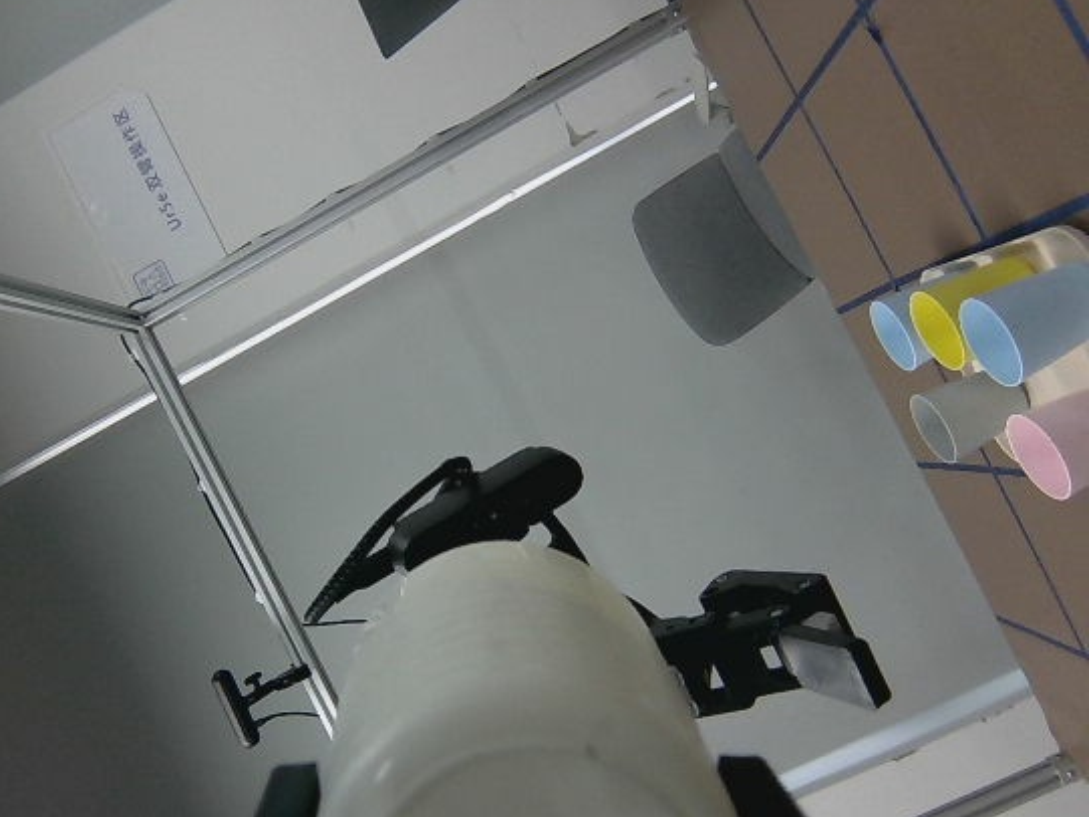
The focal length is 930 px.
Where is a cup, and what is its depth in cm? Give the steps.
Pixel: (1023, 324)
Opposite edges: (1020, 281), (1047, 366)
Apparent size = sqrt((1047 - 1020)^2 + (366 - 281)^2) = 89 px
Real size: about 6.7 cm
Distance from the camera = focal length * real size / apparent size = 930 * 6.7 / 89 = 70.0 cm
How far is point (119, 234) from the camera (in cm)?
256.0
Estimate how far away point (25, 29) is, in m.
2.58
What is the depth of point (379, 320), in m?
2.45
